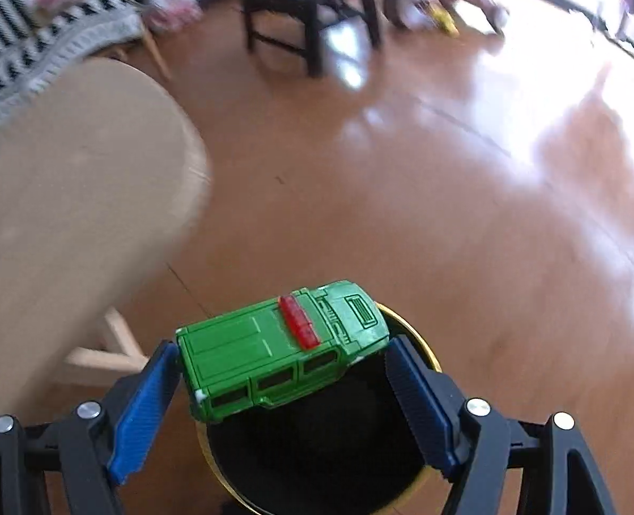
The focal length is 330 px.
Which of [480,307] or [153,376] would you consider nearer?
[153,376]

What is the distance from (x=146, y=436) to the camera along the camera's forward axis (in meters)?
0.074

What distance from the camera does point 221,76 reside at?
1.063m

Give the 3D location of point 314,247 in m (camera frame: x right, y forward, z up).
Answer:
(-0.006, 0.682, 0.022)

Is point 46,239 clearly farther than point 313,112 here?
No

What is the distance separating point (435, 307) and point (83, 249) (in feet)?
1.902

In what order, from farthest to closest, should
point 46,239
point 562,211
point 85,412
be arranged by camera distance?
point 562,211
point 46,239
point 85,412

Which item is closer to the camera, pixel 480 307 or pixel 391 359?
pixel 391 359

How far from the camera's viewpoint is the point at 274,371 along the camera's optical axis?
0.315 feet

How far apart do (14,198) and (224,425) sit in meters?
0.342

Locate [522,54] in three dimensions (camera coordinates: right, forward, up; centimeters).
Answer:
(96.2, 104.4, 90.9)

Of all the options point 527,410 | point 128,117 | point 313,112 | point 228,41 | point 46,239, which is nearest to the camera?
point 46,239

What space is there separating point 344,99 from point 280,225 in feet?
1.592

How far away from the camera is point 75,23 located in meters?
0.633

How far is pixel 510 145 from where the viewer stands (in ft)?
2.544

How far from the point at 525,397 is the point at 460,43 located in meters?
1.319

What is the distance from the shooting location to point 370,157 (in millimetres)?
784

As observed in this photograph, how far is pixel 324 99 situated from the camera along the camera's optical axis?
0.916 metres

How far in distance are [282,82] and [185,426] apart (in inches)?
40.71

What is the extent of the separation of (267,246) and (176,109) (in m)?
0.479

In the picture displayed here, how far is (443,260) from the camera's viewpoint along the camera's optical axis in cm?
64.0

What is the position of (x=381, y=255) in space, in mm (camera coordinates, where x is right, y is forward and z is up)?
(132, 658, 4)

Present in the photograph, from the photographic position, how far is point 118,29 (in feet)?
2.502
